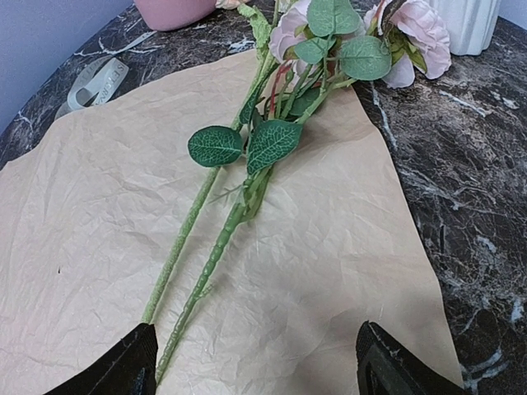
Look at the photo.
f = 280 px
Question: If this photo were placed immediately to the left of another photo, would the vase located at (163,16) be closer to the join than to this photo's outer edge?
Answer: No.

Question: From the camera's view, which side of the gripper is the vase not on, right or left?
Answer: Right.

